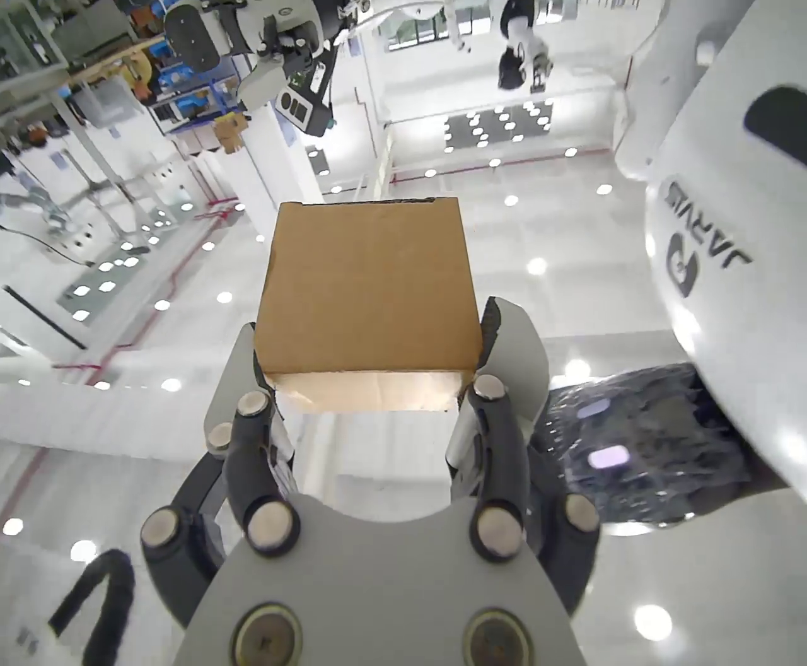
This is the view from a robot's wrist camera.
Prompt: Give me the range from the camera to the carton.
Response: 111 millimeters

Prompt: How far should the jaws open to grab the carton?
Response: 76 millimeters

